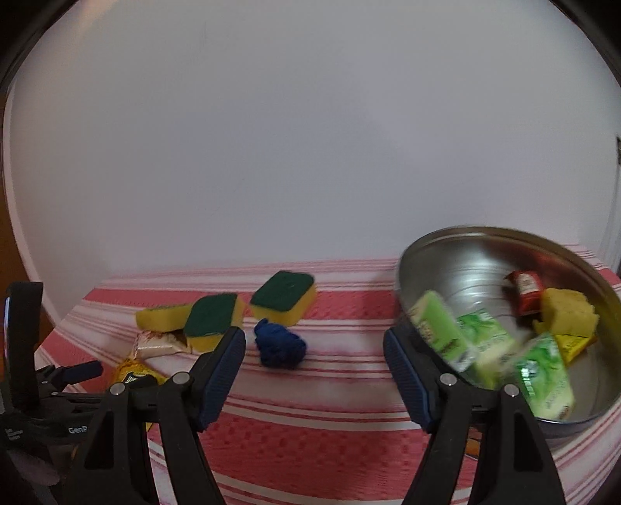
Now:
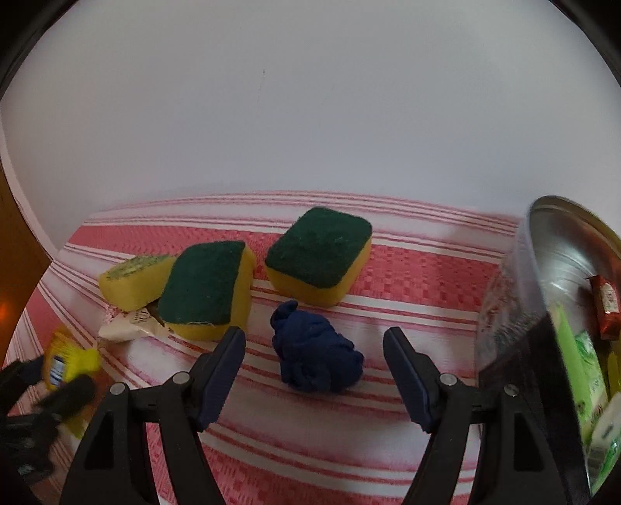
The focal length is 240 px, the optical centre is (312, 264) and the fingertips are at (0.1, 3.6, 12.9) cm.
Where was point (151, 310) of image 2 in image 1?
[178, 335]
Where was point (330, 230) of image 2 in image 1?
[288, 282]
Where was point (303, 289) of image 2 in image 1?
[272, 314]
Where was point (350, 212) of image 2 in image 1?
[304, 272]
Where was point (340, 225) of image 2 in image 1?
[294, 278]
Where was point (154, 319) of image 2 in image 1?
[179, 341]
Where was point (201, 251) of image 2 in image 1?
[209, 299]
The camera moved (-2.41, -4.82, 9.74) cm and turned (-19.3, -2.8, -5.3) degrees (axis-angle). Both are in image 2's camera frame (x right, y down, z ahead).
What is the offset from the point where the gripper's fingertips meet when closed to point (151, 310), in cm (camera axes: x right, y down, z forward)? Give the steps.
In image 1: (178, 335)
Lens distortion: too large to triangulate
Depth by eye ≈ 13.7 cm
Right of the camera ≈ -11.2 cm
Down from the camera ≈ 3.2 cm
From the fingertips = (right, down, depth) - fingertips = (-11.2, 3.2, 13.7) - (0.1, 3.6, 12.9) = (-11.3, -0.4, 0.8) cm
Between the fingers? no
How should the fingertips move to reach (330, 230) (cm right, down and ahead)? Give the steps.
In image 1: (288, 282)
Lens distortion: small
Corrected for the turn = (288, 282) rotated by (19.3, 2.8, 5.3) degrees = (302, 198)
Parallax in y = 198 - 230 = -32 px
Pixels from centre = 198 - 264 = -66 px
Depth = (focal length · move down - pixels from centre · move ahead) / parallax = (240 · (-4.82) - (-66) · 9.74) / (-32) = (-1156.8 - (-642.84)) / (-32) = -513.96 / (-32) = 16.1 cm
Right of the camera = (x - centre x) · depth / focal length = (330 - 312) · 16.1 / 240 = 1.2 cm
Down from the camera = (y - centre y) · depth / focal length = (230 - 264) · 16.1 / 240 = -2.3 cm
From the fingertips = (right, down, depth) - fingertips = (1.2, -2.3, 16.1) - (0.1, 3.6, 12.9) = (1.1, -5.9, 3.2) cm
Between the fingers? no
